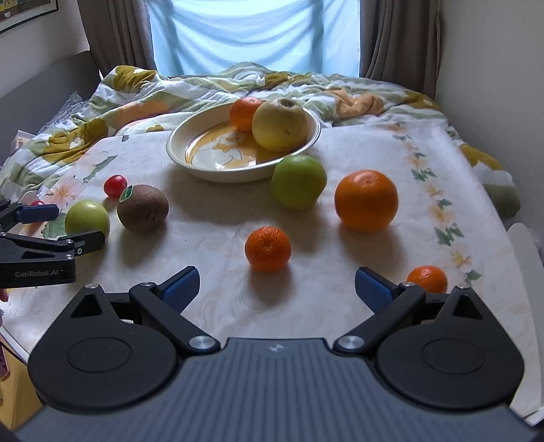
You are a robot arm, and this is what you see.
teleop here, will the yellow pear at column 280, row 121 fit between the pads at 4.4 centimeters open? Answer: Nope
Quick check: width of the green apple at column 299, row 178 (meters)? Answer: It measures about 0.048 meters.
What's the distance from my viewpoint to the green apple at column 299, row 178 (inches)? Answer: Close to 8.7 inches.
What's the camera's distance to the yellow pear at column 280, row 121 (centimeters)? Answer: It's about 27.7 centimeters away.
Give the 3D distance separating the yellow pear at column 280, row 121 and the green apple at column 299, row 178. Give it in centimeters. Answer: 9.2 centimeters or so.
